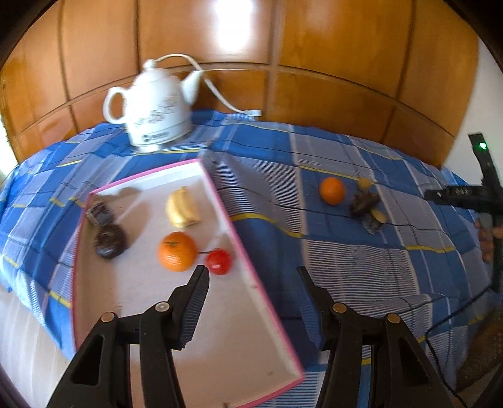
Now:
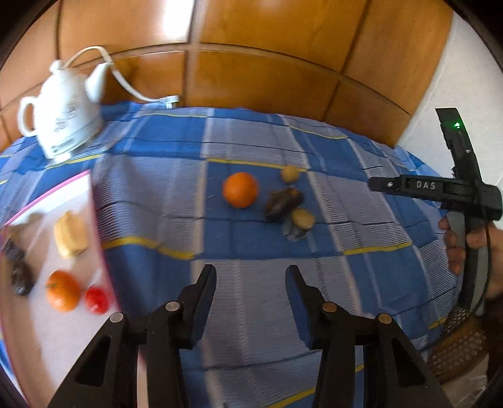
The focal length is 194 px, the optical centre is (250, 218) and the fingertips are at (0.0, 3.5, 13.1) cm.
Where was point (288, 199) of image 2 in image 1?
[370, 200]
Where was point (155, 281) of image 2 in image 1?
[278, 248]
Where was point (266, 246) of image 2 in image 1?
[352, 235]
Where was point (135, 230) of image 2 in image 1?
[256, 209]
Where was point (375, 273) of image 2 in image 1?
[428, 267]
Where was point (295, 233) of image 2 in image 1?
[374, 226]
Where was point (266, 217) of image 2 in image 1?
[352, 213]
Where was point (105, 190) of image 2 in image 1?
[217, 176]
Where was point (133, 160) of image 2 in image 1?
[235, 158]
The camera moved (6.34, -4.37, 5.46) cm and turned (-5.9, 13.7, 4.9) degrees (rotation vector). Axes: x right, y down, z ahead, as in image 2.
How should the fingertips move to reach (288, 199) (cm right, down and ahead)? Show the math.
Same point in image 1: (370, 200)
Lens distortion: too large to triangulate
Depth: about 20.7 cm
Right of the camera: about 4.2 cm
Down from the camera: about -2.1 cm
From the fingertips = (right, down, depth) - fingertips = (4.2, -2.1, 20.7) - (0.0, 3.5, 13.1) = (4.2, -5.6, 7.6) cm
Between the fingers? no
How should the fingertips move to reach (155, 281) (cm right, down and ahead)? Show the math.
Same point in image 1: (278, 248)
Lens distortion: too large to triangulate
Depth: about 14.1 cm
Right of the camera: about -7.9 cm
Down from the camera: about 5.2 cm
From the fingertips = (right, down, depth) - fingertips = (-7.9, 5.2, 14.1) - (0.0, 3.5, 13.1) = (-7.9, 1.7, 1.0) cm
Between the fingers? no
